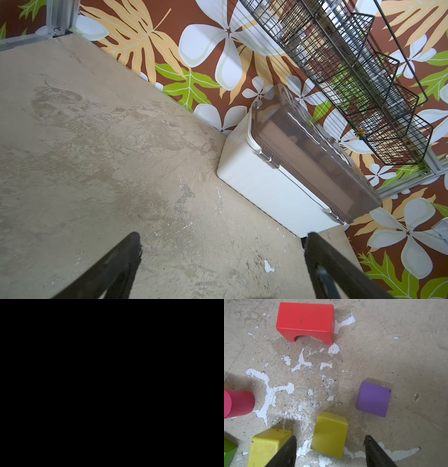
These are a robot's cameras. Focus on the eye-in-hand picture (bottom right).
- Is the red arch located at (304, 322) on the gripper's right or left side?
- left
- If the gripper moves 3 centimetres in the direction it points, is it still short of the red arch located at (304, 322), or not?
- yep
